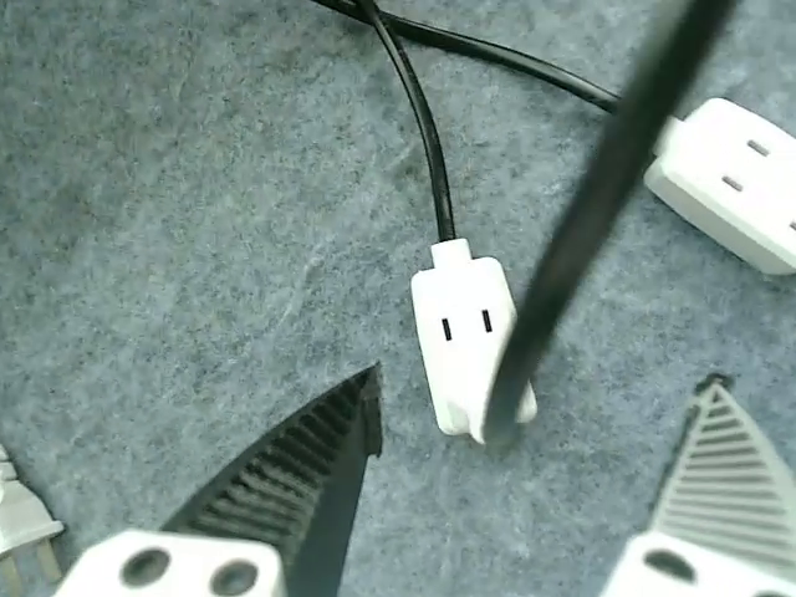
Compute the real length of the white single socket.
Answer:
55 mm
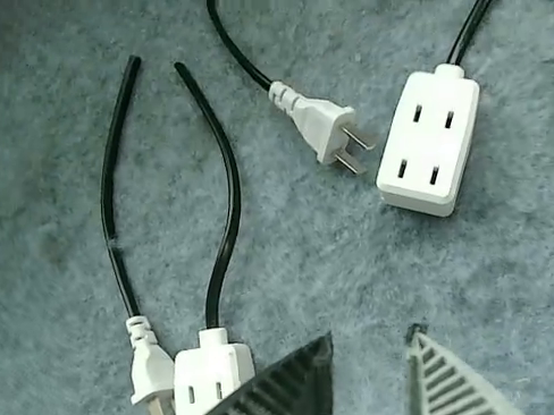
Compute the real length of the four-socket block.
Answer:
57 mm
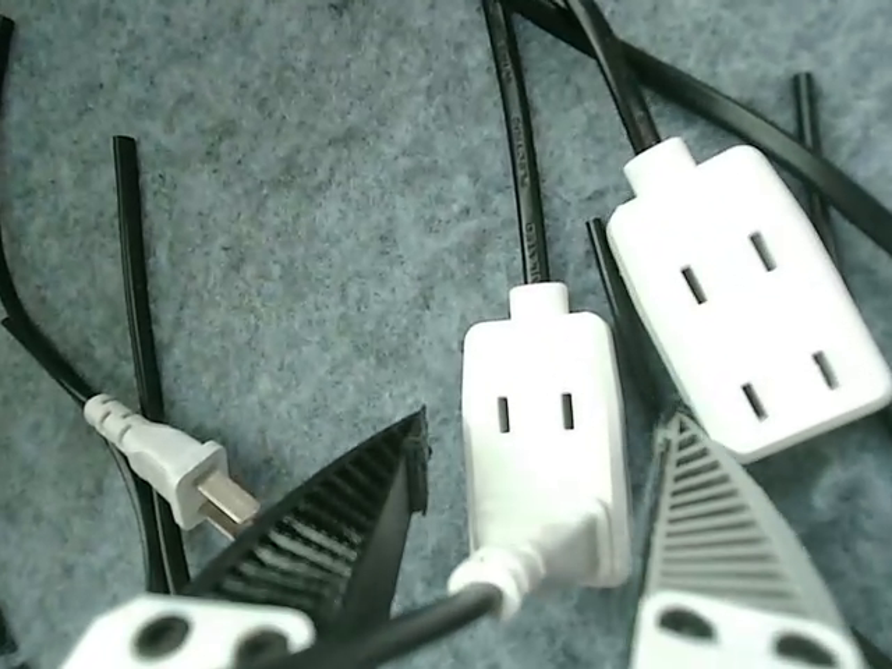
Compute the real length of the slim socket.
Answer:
55 mm
